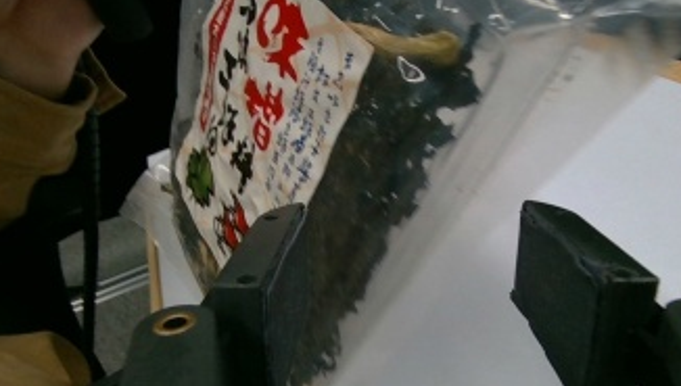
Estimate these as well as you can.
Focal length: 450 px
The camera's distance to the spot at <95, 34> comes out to 11 in.
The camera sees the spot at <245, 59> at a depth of 7 in.
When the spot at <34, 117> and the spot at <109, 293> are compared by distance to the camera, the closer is the spot at <34, 117>.
